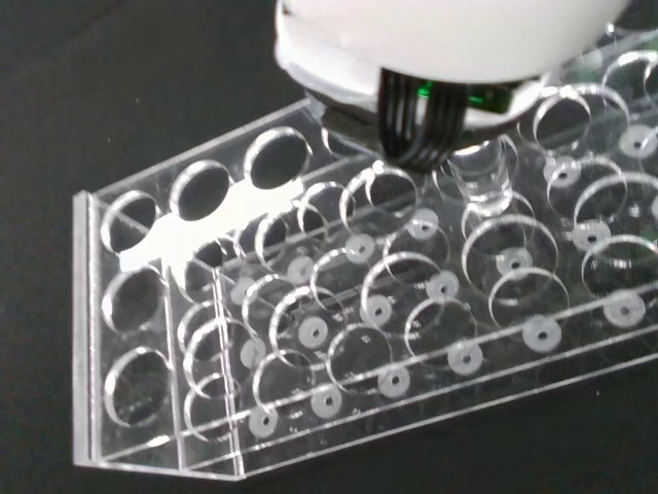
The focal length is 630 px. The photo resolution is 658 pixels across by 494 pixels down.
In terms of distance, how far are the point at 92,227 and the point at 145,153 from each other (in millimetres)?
123

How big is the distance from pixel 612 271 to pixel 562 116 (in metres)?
0.06

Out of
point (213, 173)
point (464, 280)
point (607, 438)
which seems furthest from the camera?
point (213, 173)

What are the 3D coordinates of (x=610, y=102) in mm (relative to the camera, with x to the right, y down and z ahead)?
(92, -49, 211)

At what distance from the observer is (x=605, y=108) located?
0.693 ft

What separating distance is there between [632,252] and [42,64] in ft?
1.04

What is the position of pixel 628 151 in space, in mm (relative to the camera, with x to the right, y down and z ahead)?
(95, -31, 203)

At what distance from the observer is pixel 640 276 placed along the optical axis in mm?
190

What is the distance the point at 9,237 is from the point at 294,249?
0.534 feet

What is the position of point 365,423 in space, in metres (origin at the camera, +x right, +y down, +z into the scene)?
(0.011, 0.058, 0.206)

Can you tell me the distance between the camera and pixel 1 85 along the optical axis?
0.36m

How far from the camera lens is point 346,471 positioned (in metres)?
0.20

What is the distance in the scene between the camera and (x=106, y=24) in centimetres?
34.3

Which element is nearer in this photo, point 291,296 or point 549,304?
point 549,304

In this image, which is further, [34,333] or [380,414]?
[34,333]

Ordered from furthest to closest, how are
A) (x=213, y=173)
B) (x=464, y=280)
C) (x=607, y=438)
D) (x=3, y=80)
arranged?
1. (x=3, y=80)
2. (x=213, y=173)
3. (x=464, y=280)
4. (x=607, y=438)

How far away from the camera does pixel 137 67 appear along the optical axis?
31.9 centimetres

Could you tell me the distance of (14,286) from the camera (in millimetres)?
299

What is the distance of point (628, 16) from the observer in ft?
0.72

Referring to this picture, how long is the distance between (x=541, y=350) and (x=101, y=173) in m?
0.22

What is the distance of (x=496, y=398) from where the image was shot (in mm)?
194

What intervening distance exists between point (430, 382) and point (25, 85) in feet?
0.94
